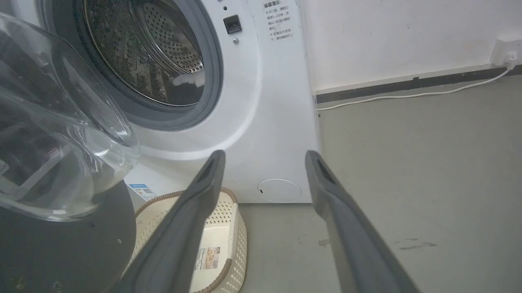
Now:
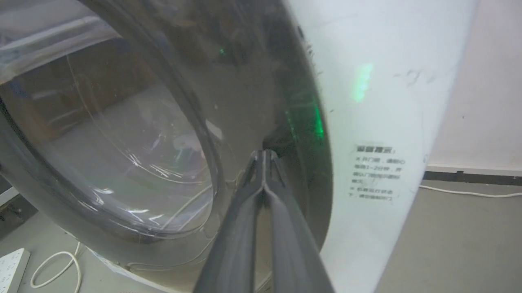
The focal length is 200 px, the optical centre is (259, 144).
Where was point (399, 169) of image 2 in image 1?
[287, 13]
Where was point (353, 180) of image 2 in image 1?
[270, 28]
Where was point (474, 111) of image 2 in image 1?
[417, 19]
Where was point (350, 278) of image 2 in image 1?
[297, 114]
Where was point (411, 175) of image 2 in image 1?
[294, 14]
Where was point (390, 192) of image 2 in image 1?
[289, 30]
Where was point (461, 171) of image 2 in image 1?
[416, 77]
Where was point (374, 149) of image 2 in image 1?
[272, 4]
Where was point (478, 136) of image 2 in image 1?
[424, 42]
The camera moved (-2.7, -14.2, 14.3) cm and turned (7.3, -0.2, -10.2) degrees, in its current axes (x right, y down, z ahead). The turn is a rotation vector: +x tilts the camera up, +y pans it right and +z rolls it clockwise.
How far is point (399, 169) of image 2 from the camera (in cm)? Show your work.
Match in image 1: (287, 13)
Lens distortion: small
Without the rotation = (287, 13) rotated by (-7.3, 0.2, 10.2) degrees = (305, 53)
Shift in y = 53 − 169 = -116 px
Pixels from centre = 53 − 144 = -91 px
Depth = (focal length × move down − pixels from centre × move ahead) ÷ shift = (200 × (-14.2) − (-91) × 14.3) ÷ (-116) = (-2840 − (-1301.3)) ÷ (-116) = -1538.7 ÷ (-116) = 13.3 cm
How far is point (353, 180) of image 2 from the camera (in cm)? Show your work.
Match in image 1: (270, 28)
Lens distortion: small
Without the rotation = (270, 28) rotated by (-7.3, 0.2, 10.2) degrees = (287, 63)
Shift in y = 63 − 180 = -117 px
Pixels from centre = 63 − 144 = -81 px
Depth = (focal length × move down − pixels from centre × move ahead) ÷ shift = (200 × (-14.2) − (-81) × 14.3) ÷ (-117) = (-2840 − (-1158.3)) ÷ (-117) = -1681.7 ÷ (-117) = 14.4 cm
